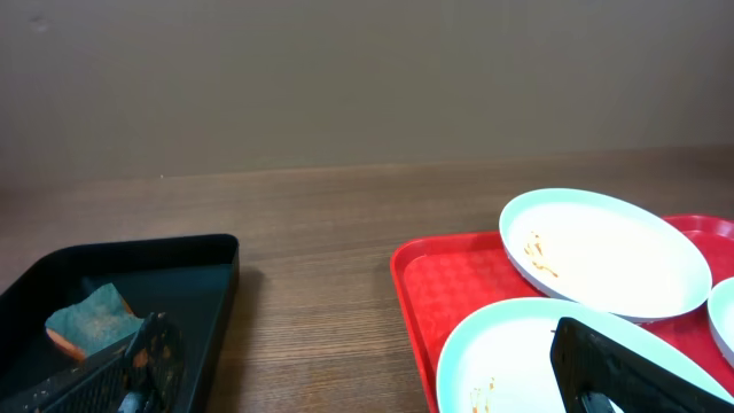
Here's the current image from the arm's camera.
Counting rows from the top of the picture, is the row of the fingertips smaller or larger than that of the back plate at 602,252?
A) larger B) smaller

A

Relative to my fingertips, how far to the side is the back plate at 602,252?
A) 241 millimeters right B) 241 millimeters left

A

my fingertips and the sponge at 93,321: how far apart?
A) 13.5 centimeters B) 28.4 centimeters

B

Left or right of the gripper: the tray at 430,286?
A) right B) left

A

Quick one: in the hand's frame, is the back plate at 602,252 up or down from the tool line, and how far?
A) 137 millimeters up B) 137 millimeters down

B

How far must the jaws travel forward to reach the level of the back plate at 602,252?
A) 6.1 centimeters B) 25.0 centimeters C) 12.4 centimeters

B

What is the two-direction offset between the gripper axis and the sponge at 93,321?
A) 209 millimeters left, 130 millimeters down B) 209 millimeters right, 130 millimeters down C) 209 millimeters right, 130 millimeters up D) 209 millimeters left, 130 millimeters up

A

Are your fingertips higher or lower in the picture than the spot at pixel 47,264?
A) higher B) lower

B

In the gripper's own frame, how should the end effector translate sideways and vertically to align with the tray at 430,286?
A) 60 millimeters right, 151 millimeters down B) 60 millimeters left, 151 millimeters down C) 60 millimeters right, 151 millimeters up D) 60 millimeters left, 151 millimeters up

A

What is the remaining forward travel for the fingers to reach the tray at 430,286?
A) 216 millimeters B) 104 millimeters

A

